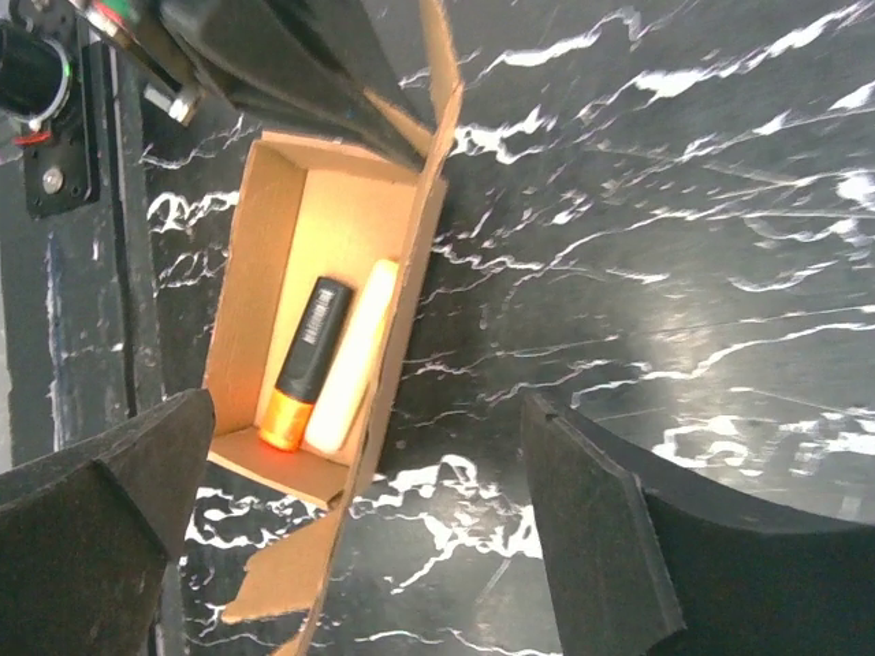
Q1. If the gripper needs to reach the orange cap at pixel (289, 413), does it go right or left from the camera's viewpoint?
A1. left

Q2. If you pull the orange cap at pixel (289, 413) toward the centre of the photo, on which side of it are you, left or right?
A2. right

